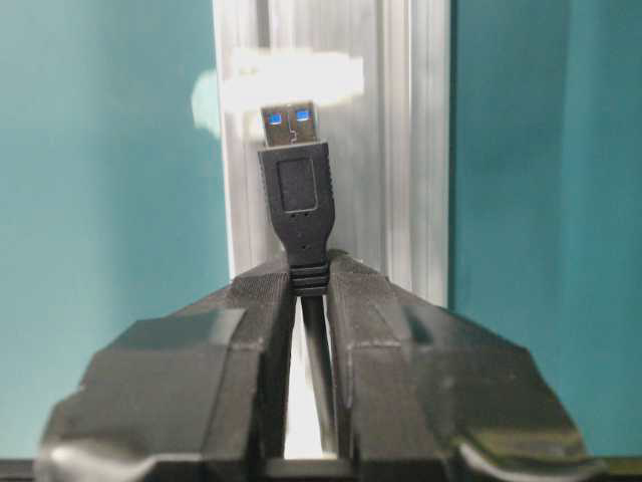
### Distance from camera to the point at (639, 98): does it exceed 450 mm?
Nope.

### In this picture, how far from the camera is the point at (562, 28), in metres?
0.190

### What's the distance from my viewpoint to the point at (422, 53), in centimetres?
18.4

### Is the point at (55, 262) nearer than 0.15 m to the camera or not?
Nope.

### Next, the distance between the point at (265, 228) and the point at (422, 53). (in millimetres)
67

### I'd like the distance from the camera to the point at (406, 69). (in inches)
7.3

